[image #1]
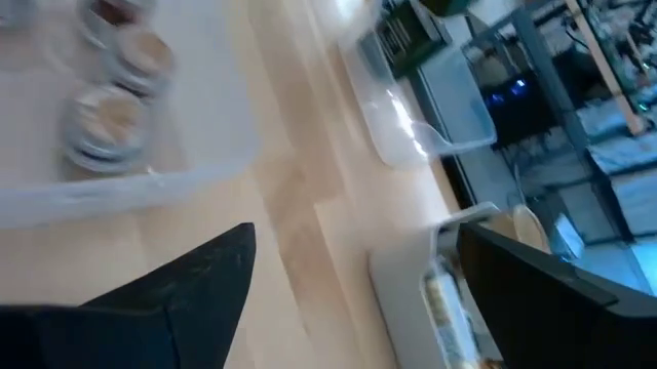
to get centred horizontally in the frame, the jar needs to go right.
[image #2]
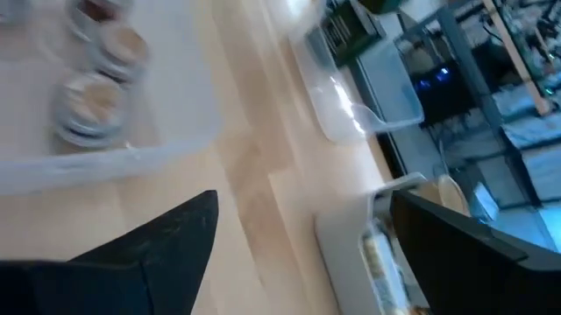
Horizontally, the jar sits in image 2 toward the left.
